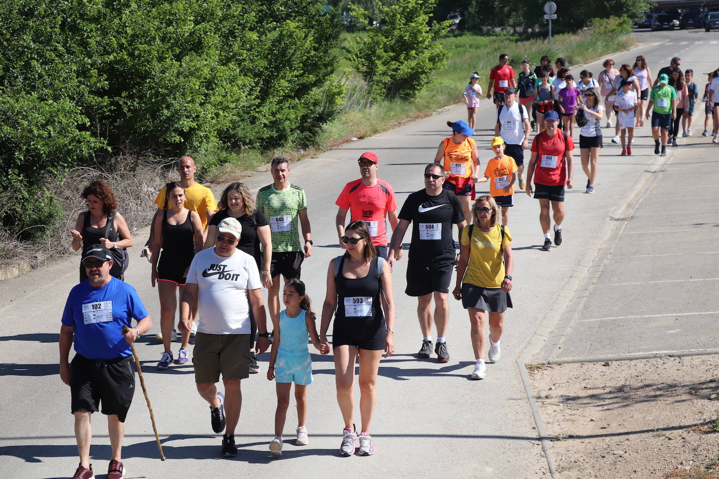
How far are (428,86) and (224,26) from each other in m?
26.7

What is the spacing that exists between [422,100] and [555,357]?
43468 millimetres

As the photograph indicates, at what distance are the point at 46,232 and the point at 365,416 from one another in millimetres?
14105

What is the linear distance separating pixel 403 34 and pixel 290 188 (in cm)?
3952

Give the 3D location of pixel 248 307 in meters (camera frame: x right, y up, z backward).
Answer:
(-0.88, -0.54, -12.55)

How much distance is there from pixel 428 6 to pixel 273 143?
1709 centimetres

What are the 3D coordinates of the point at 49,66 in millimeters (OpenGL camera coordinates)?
(-5015, 2797, -25687)

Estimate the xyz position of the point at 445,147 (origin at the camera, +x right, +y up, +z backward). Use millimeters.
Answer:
(1214, 1302, -22391)

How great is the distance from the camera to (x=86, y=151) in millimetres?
25578

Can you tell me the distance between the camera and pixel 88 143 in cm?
2647

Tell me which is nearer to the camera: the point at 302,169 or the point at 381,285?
the point at 381,285

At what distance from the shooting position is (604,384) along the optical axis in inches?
600

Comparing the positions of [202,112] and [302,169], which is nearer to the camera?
[202,112]

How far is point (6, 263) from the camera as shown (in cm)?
2387

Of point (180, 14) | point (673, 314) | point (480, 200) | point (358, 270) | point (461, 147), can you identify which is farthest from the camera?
point (180, 14)

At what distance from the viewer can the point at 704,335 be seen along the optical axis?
17078 millimetres

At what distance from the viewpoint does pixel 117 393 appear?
11555 millimetres

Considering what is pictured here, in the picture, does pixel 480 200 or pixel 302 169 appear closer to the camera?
pixel 480 200

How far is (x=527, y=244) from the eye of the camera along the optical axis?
82.5 feet

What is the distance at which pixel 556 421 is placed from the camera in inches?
548

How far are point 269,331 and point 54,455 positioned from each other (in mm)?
5629

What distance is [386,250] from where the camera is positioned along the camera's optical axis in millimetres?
17359

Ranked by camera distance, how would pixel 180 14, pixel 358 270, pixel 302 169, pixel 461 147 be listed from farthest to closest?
pixel 302 169
pixel 180 14
pixel 461 147
pixel 358 270
